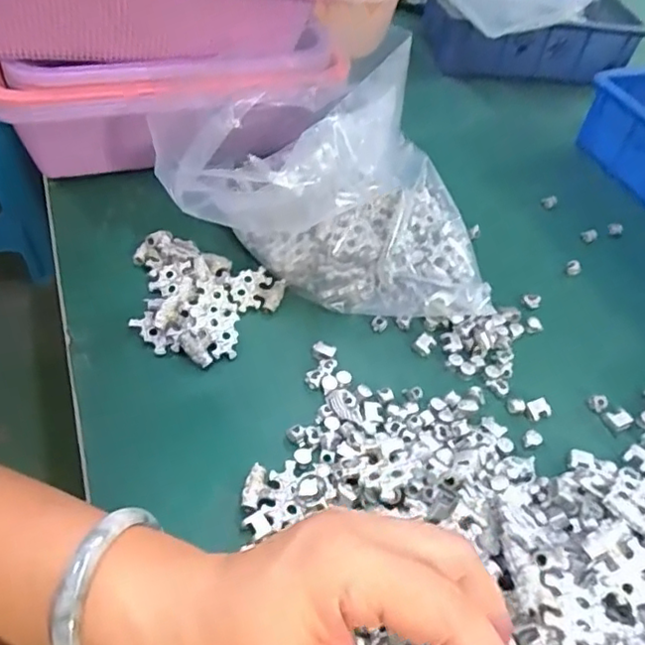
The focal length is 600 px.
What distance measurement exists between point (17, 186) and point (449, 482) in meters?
1.11

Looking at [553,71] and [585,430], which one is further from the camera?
[553,71]

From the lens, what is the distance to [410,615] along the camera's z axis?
0.602 feet

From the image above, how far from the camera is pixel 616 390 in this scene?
42.6 cm

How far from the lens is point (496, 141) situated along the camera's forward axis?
0.65m

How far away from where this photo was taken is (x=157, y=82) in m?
0.46

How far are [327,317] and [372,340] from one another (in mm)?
38

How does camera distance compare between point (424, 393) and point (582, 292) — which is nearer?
point (424, 393)

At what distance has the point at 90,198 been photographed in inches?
19.69

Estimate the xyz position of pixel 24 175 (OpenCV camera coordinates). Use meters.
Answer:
(-0.579, -0.286, 1.133)

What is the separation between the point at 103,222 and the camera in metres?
0.48

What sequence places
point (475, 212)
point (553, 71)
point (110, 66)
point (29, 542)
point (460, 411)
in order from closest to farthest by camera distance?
point (29, 542) < point (460, 411) < point (110, 66) < point (475, 212) < point (553, 71)

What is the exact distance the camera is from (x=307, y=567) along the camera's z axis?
0.617ft

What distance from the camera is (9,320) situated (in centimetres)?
125.6

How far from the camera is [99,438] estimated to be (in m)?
0.37

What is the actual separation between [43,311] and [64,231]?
85.2 centimetres

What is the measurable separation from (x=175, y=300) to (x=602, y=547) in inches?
11.38

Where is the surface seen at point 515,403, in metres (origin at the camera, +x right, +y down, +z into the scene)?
(0.127, 0.053, 0.404)

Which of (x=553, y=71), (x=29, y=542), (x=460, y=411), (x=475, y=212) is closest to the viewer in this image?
(x=29, y=542)

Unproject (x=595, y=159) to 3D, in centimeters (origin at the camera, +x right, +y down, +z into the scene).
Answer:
(28.9, -17.3, 65.7)

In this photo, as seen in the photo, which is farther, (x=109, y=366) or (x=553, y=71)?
(x=553, y=71)

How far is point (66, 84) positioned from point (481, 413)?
0.38 m

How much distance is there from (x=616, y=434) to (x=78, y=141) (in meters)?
0.45
